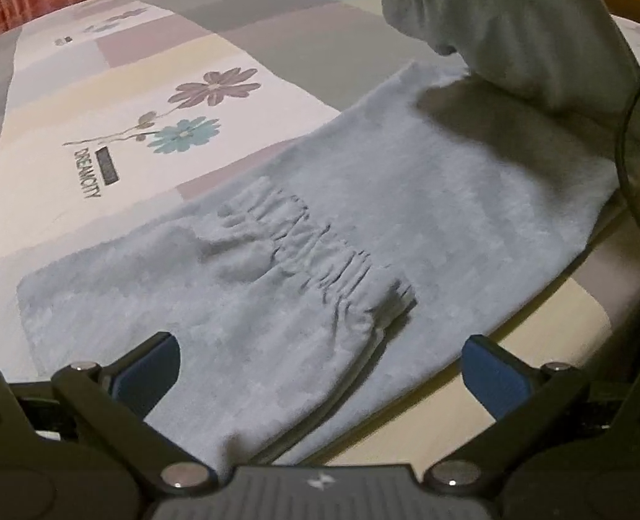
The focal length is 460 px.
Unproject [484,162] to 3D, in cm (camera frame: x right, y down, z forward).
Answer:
(12.6, -7.3, 33.1)

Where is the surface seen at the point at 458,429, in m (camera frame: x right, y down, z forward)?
(0.065, 0.081, 0.203)

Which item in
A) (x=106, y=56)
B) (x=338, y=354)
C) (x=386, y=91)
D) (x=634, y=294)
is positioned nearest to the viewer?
(x=338, y=354)

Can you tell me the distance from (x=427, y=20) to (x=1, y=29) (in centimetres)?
238.7

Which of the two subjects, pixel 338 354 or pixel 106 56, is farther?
pixel 106 56

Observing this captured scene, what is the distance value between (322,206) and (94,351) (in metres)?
0.17

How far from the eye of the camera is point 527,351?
0.23m

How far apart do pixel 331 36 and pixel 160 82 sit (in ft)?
0.79

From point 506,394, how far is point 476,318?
0.423ft

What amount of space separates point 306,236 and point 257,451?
0.396ft

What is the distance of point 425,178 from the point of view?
1.057 ft

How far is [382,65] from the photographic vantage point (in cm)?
49.8

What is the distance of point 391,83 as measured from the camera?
41.6 cm

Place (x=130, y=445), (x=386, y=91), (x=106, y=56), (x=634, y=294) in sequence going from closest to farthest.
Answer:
(x=130, y=445) < (x=634, y=294) < (x=386, y=91) < (x=106, y=56)

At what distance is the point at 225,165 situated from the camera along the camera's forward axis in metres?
0.37

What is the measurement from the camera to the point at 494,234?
27.8 centimetres

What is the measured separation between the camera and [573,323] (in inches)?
9.32

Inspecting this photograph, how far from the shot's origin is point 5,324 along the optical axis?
0.840 ft

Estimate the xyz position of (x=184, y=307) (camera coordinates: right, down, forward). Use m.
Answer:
(-0.072, 0.026, 0.238)

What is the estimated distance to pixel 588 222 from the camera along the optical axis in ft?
0.91

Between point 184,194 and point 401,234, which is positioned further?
point 184,194

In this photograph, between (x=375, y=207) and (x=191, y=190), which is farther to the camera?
(x=191, y=190)

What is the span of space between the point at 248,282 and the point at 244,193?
7.4 centimetres
